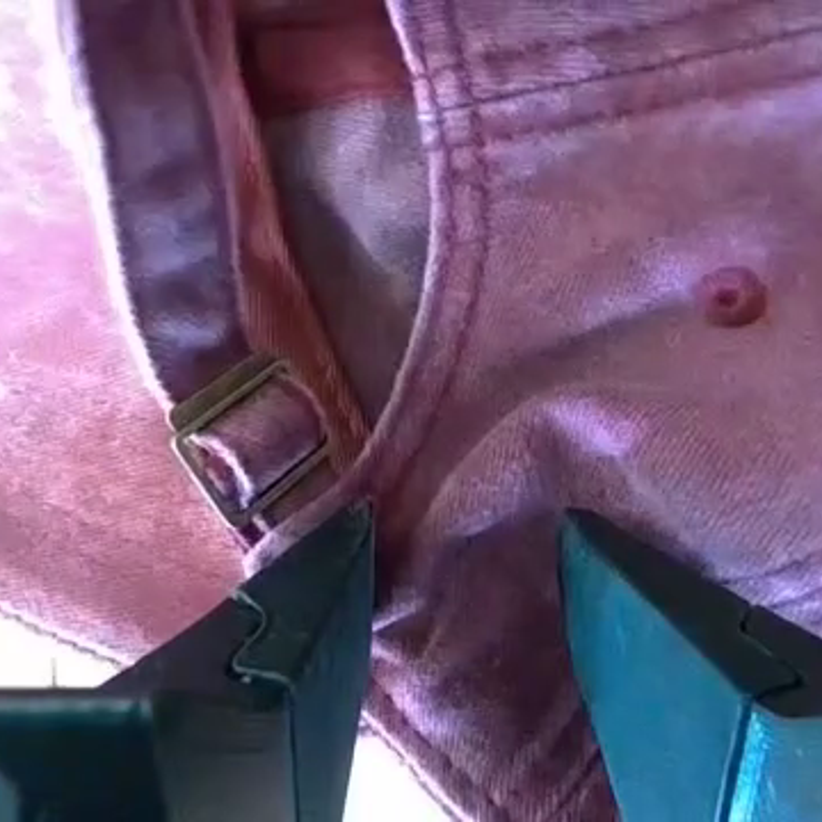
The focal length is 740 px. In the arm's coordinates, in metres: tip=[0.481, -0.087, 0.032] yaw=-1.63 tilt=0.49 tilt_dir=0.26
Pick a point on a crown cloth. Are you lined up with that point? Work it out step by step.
Crown cloth: pixel (466, 629)
Spot straight below the gripper: (487, 543)
Error right in the image ≈ -0.004 m
Error up in the image ≈ -0.013 m
Image right, in the arm's axes = (cos(yaw), sin(yaw)) = (cos(-1.63), sin(-1.63)) = (-0.059, -0.998)
Image up, in the arm's axes = (-sin(yaw), cos(yaw)) = (0.998, -0.059)
Move = error right × image right + error up × image up = -0.004 × (-0.059, -0.998) + (-0.013) × (0.998, -0.059) = (-0.013, 0.005) m
Target = tip + move = (0.481, -0.087) + (-0.013, 0.005) = (0.468, -0.082) m
Length of the move = √((-0.013)² + 0.005²) = 0.014 m
Lined up (within 0.02 m)? 0.014 < 0.02, so yes
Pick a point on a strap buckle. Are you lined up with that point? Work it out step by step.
Strap buckle: pixel (250, 439)
Spot straight below the gripper: (487, 543)
Error right in the image ≈ -0.037 m
Error up in the image ≈ 0.017 m
Image right, in the arm's axes = (cos(yaw), sin(yaw)) = (cos(-1.63), sin(-1.63)) = (-0.059, -0.998)
Image up, in the arm's axes = (-sin(yaw), cos(yaw)) = (0.998, -0.059)
Move = error right × image right + error up × image up = -0.037 × (-0.059, -0.998) + 0.017 × (0.998, -0.059) = (0.019, 0.036) m
Target = tip + move = (0.481, -0.087) + (0.019, 0.036) = (0.500, -0.051) m
Length of the move = √(0.019² + 0.036²) = 0.041 m
Lined up (within 0.02 m)? 0.041 ≥ 0.02, so no
